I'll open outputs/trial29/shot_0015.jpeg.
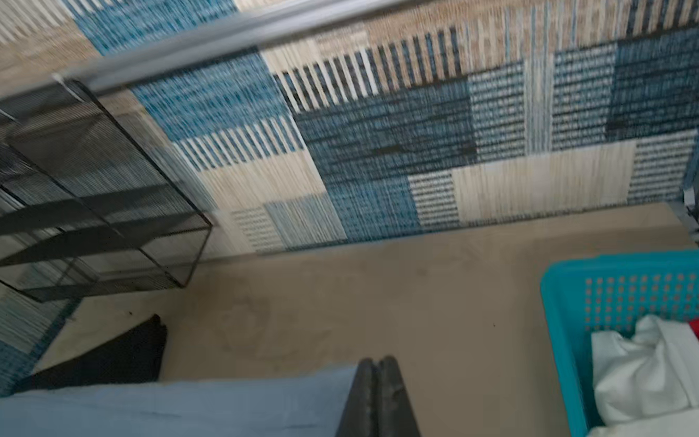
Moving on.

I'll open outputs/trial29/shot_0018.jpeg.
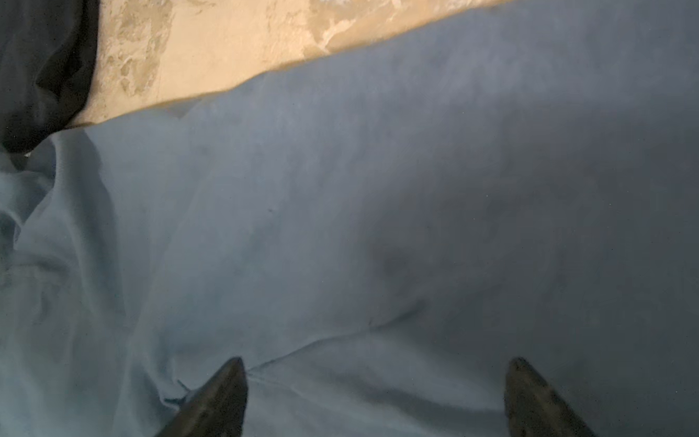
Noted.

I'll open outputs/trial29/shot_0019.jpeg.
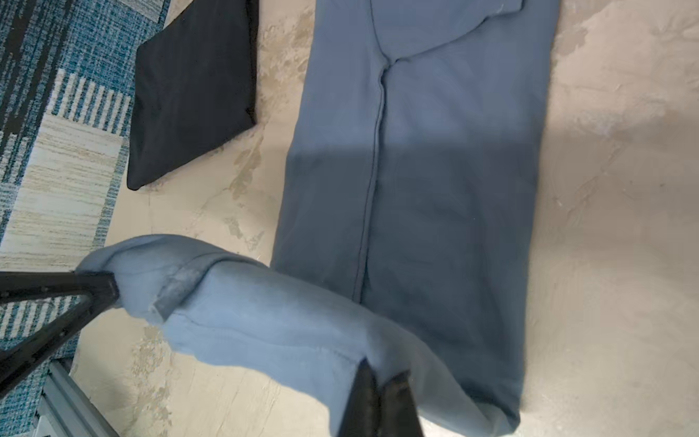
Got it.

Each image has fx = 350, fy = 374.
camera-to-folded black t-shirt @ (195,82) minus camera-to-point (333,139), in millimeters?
127 mm farther.
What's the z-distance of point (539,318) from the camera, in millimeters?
Point (539,318) sits about 202 mm away.
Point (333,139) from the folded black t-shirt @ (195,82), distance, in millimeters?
Looks like 234 mm.
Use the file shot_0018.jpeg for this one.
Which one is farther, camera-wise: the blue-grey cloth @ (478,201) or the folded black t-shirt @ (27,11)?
The folded black t-shirt is the more distant one.
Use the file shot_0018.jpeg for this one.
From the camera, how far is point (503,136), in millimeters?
About 128 mm from the camera.
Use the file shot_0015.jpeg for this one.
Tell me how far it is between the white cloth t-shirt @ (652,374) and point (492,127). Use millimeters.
312 mm or so.
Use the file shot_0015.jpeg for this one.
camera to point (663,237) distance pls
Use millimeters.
459 mm or so.
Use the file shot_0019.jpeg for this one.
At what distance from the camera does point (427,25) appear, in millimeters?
I'd estimate 271 mm.
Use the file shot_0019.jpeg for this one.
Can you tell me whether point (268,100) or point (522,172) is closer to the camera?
Point (522,172) is nearer the lens.
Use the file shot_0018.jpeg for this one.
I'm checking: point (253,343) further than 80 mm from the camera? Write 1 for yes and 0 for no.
1
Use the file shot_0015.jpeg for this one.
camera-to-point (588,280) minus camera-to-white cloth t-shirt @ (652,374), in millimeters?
53 mm behind.
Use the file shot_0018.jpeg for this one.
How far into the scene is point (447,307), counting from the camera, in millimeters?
Approximately 136 mm.
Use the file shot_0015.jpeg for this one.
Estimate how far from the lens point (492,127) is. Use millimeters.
I'd say 479 mm.
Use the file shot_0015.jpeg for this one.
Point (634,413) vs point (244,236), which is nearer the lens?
Point (634,413) is nearer.
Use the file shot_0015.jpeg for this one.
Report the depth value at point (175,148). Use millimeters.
That's 597 mm.
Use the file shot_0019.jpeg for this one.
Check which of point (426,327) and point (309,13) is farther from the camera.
Point (309,13).
